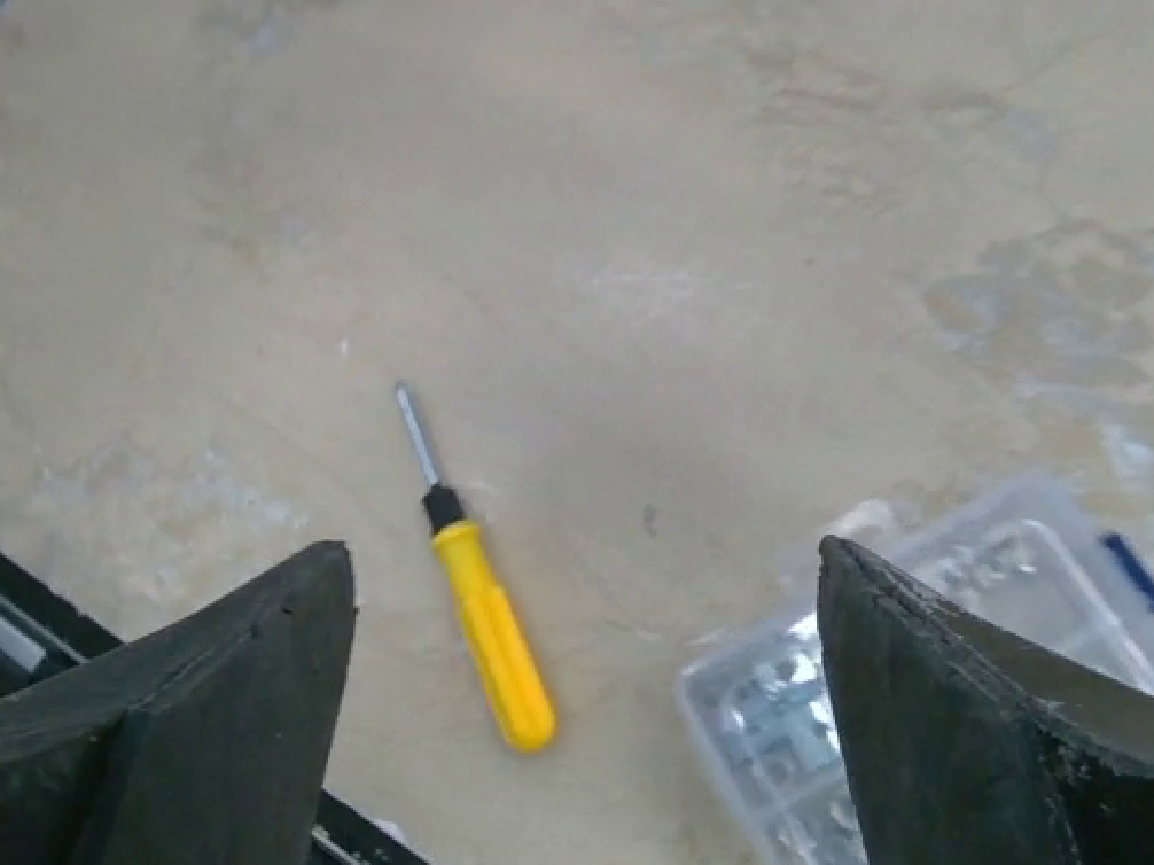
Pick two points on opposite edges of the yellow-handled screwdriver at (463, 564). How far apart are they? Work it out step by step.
Actual size: about 14.9 cm
Edge pixels: (394, 390), (537, 748)
Apparent size = sqrt((537 - 394)^2 + (748 - 390)^2) = 386 px
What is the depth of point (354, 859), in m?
0.344
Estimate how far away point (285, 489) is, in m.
0.395
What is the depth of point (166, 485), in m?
0.405
